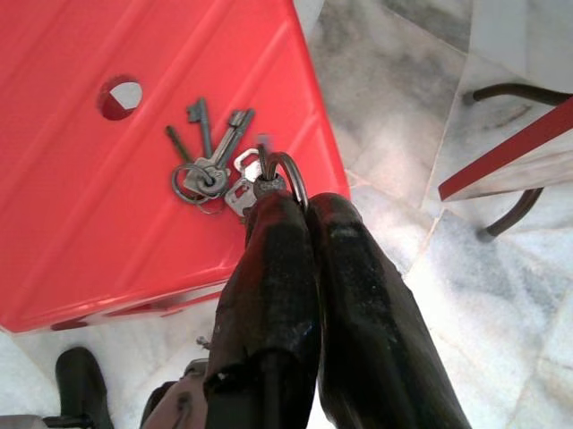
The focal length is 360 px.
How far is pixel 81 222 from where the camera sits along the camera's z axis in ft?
0.731

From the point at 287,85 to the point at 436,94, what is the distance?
596 mm

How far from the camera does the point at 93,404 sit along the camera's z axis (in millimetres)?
604

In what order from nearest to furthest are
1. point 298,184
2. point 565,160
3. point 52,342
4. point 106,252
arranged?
point 298,184 < point 106,252 < point 565,160 < point 52,342

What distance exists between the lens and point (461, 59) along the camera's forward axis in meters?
0.742

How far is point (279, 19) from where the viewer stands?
24.7cm

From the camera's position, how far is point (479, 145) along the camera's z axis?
71.2 cm

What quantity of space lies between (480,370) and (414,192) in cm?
34.4

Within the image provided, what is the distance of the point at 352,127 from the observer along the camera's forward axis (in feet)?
2.346

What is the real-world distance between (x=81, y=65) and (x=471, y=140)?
2.272ft

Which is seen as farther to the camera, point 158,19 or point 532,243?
point 532,243

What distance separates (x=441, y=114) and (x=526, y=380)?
0.520 metres

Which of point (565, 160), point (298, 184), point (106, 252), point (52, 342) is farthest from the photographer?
point (52, 342)

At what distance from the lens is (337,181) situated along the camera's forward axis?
0.235 meters

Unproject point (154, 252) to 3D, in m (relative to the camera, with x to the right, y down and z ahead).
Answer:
(-0.079, 0.025, 0.220)

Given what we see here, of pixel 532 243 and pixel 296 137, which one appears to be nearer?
pixel 296 137

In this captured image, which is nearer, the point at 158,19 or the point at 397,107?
the point at 158,19

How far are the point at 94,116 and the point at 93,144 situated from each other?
0.019m

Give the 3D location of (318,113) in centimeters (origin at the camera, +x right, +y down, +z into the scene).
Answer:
(2.2, -6.5, 24.0)

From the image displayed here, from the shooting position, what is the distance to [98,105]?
0.234 meters

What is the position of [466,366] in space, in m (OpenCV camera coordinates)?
(0.329, 0.282, 0.654)

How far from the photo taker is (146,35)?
0.794 ft

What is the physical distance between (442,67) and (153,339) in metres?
0.768
